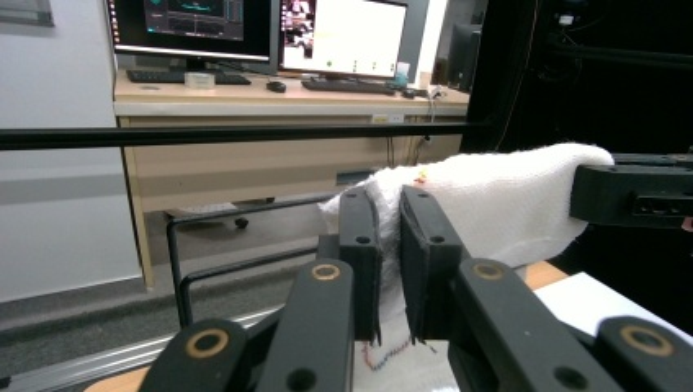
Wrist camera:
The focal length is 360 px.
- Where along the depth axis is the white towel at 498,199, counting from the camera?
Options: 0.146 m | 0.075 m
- 0.146 m
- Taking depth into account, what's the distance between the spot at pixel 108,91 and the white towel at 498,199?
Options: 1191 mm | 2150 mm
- 1191 mm
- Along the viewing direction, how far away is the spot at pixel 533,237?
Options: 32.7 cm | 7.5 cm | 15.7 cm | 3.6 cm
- 15.7 cm
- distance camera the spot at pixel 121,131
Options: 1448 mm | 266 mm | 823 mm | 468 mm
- 823 mm
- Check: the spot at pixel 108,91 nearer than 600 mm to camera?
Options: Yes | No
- No
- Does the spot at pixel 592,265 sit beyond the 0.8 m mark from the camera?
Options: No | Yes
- Yes
